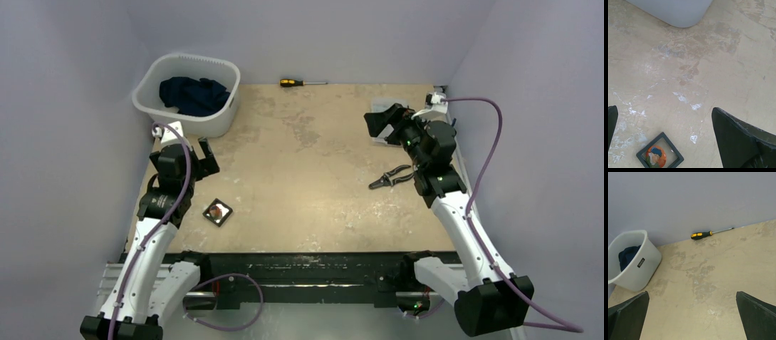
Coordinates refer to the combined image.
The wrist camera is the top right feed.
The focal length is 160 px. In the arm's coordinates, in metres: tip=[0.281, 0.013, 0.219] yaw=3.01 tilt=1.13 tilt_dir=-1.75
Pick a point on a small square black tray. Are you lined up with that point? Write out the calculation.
Small square black tray: at (676, 155)
Where the gripper would land if it went straight down: (659, 121)
Gap right in the picture ≈ 0.038 m
Gap up in the picture ≈ -0.070 m
Picture right, in the arm's axes = (cos(yaw), sin(yaw)) = (cos(3.01), sin(3.01)) = (-0.991, 0.131)
Picture up, in the arm's axes = (-sin(yaw), cos(yaw)) = (-0.131, -0.991)
Move = gap right × picture right + gap up × picture up = 0.038 × (-0.991, 0.131) + (-0.070) × (-0.131, -0.991) = (-0.028, 0.074) m
Goal = tip + move = (0.281, 0.013) + (-0.028, 0.074) = (0.253, 0.087) m
Distance to move = √((-0.028)² + 0.074²) = 0.079 m
Lined up (within 0.02 m)? 0.079 ≥ 0.02, so no
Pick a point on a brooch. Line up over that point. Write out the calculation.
Brooch: at (655, 157)
Where the gripper would land if it went straight down: (659, 121)
Gap right in the picture ≈ -0.006 m
Gap up in the picture ≈ -0.070 m
Picture right, in the arm's axes = (cos(yaw), sin(yaw)) = (cos(3.01), sin(3.01)) = (-0.991, 0.131)
Picture up, in the arm's axes = (-sin(yaw), cos(yaw)) = (-0.131, -0.991)
Move = gap right × picture right + gap up × picture up = -0.006 × (-0.991, 0.131) + (-0.070) × (-0.131, -0.991) = (0.015, 0.069) m
Goal = tip + move = (0.281, 0.013) + (0.015, 0.069) = (0.296, 0.082) m
Distance to move = √(0.015² + 0.069²) = 0.071 m
Already lined up (within 0.02 m)? 0.071 ≥ 0.02, so no
